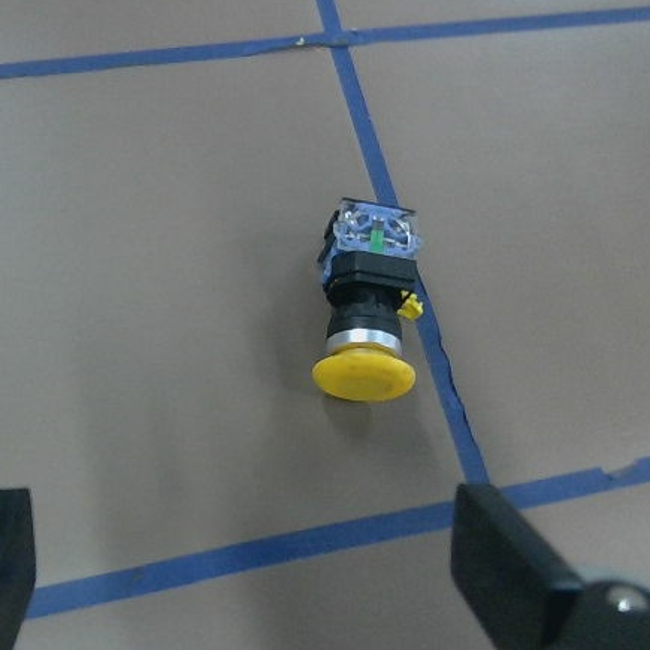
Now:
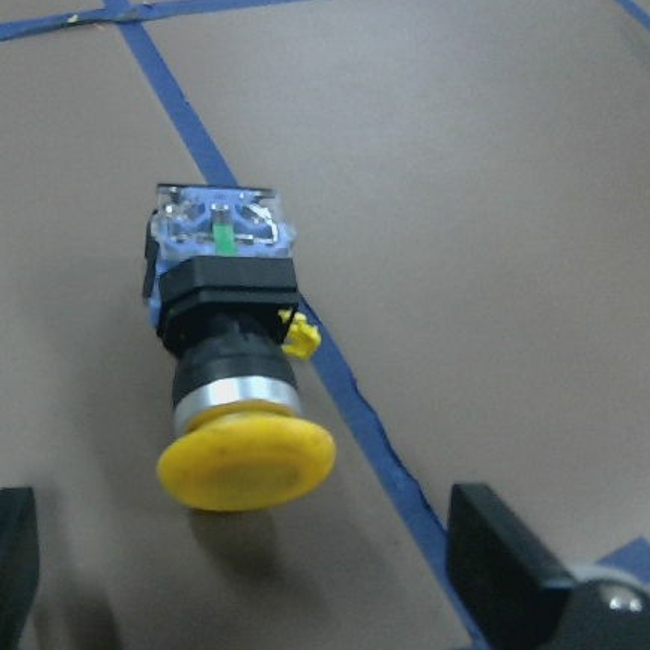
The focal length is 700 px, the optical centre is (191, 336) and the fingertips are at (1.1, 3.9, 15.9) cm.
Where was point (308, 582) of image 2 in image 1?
[383, 447]
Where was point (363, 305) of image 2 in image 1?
[460, 288]
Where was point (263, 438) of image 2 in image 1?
[375, 365]
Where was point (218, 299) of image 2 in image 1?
[366, 280]
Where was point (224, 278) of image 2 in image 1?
[372, 267]
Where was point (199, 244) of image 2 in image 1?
[361, 242]
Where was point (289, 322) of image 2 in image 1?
[406, 297]
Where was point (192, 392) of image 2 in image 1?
[340, 332]
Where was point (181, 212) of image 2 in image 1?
[353, 218]
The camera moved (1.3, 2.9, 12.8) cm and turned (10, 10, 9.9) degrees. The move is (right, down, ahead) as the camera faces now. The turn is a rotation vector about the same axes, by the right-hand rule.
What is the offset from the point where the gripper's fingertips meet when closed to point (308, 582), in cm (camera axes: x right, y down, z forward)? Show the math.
Match in image 1: (383, 447)
Lens distortion: small, but there's too little parallax to triangulate reliably
Depth by eye ≈ 16.9 cm
Right of the camera = (x - centre x) * depth / focal length = (308 - 191) * 16.9 / 700 = 2.8 cm
Down from the camera = (y - centre y) * depth / focal length = (582 - 336) * 16.9 / 700 = 5.9 cm
Offset = (right, down, depth) - fingertips = (2.8, 5.9, 16.9) - (1.1, 3.9, 15.9) = (1.7, 2.0, 1.0) cm
Is that point where the fingertips would close? no
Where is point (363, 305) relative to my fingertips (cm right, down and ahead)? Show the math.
Match in image 1: (460, 288)
Lens distortion: small
Without the rotation = (460, 288) rotated by (-10, -10, -9.9) degrees = (326, 376)
Parallax in y = 376 - 305 = 71 px
Pixels from centre = 376 - 336 = 40 px
Depth = (focal length * move down - pixels from centre * move ahead) / parallax = (700 * 2.9 - 40 * 12.8) / 71 = (2030 - 512) / 71 = 1518 / 71 = 21.4 cm
Right of the camera = (x - centre x) * depth / focal length = (363 - 191) * 21.4 / 700 = 5.3 cm
Down from the camera = (y - centre y) * depth / focal length = (305 - 336) * 21.4 / 700 = -0.9 cm
Offset = (right, down, depth) - fingertips = (5.3, -0.9, 21.4) - (1.1, 3.9, 15.9) = (4.2, -4.8, 5.5) cm
Is that point where the fingertips would close? no
